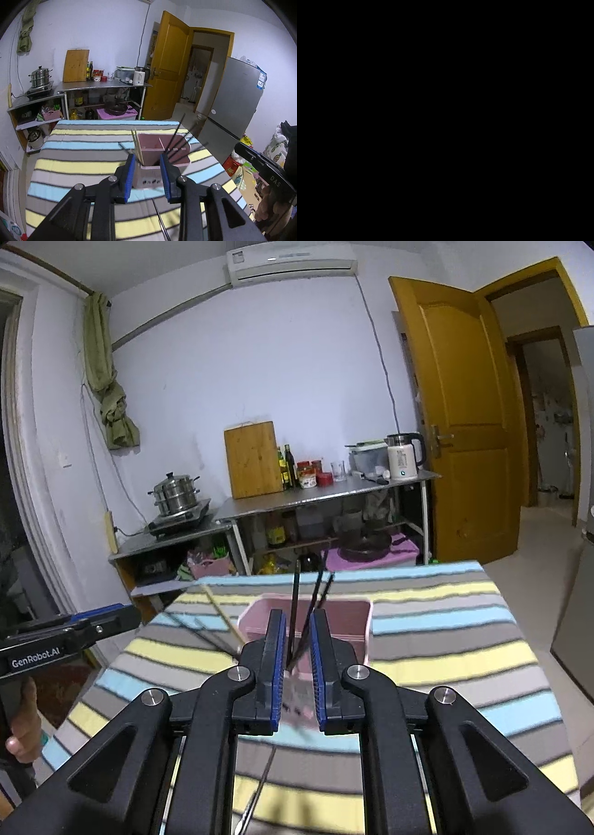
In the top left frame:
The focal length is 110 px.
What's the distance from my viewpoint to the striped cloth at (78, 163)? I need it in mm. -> Approximately 318 mm.
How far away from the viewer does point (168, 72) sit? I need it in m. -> I'd estimate 1.679 m.
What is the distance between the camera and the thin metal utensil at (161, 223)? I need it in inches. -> I'd estimate 8.6 in.
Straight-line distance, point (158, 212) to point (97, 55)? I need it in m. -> ~1.694 m
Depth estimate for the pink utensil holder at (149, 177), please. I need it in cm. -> Maybe 27.7 cm.
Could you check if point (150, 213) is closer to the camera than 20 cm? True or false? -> false
